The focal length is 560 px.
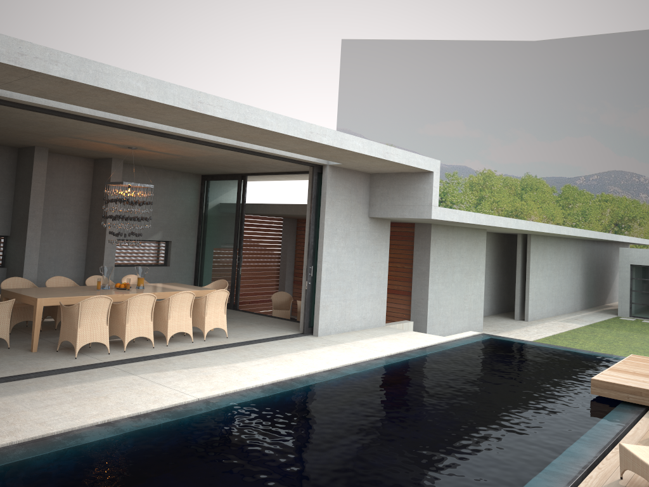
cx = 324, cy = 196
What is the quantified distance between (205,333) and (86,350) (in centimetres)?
191

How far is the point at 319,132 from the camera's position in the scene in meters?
8.24

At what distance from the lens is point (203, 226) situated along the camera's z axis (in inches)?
560

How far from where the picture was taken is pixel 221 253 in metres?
13.7

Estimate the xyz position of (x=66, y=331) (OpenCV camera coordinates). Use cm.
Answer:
(-366, 191, 795)

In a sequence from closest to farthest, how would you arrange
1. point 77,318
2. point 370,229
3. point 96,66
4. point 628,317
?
point 96,66 < point 77,318 < point 370,229 < point 628,317

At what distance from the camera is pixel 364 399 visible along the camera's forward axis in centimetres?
671

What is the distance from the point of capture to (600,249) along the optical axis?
86.7 feet

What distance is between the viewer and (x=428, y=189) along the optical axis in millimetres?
10944

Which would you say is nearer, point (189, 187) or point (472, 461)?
point (472, 461)

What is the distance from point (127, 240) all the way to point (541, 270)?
566 inches

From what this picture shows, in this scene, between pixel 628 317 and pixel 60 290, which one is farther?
pixel 628 317

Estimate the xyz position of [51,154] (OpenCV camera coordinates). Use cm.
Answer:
(-560, -86, 1149)

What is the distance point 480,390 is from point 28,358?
239 inches

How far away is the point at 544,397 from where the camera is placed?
727 cm

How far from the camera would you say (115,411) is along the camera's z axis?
5.73 metres

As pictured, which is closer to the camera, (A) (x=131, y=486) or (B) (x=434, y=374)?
(A) (x=131, y=486)

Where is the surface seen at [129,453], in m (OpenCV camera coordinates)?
(-1.65, 2.17, 4.73)

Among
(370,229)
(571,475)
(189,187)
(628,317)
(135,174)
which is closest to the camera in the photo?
(571,475)

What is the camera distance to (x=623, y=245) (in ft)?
98.8

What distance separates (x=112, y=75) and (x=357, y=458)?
437 centimetres

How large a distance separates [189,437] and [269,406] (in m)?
1.24

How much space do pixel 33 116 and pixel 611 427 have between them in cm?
802
